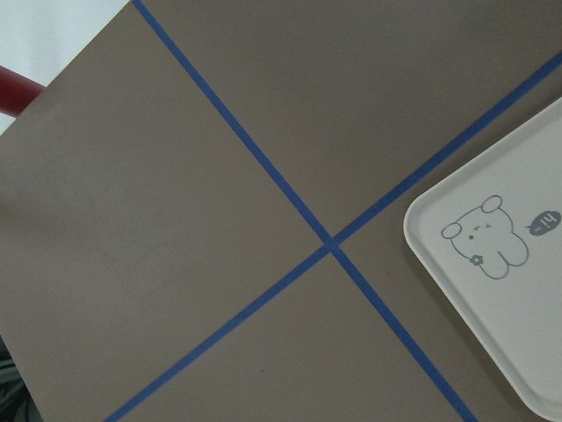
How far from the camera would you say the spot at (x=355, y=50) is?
Somewhere near 16.1 inches.
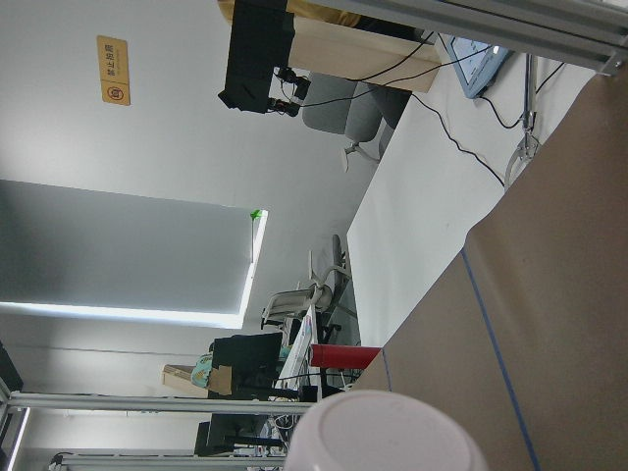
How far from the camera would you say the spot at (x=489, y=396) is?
Somewhere near 27.3 inches.
